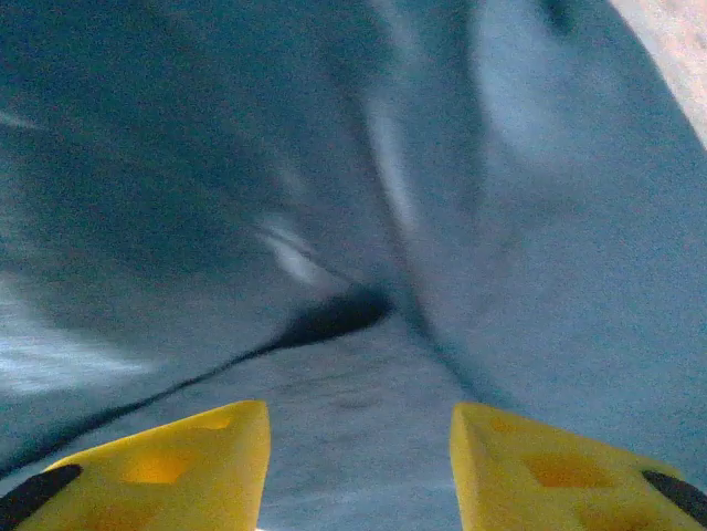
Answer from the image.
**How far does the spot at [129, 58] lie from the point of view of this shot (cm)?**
8.8 cm.

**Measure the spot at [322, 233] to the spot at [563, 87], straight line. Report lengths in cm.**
7.6 cm.

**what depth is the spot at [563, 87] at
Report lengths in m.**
0.115 m.

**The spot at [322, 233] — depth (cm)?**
12.0 cm.

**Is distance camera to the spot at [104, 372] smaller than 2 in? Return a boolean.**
False

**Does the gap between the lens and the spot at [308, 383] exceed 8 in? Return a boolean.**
False

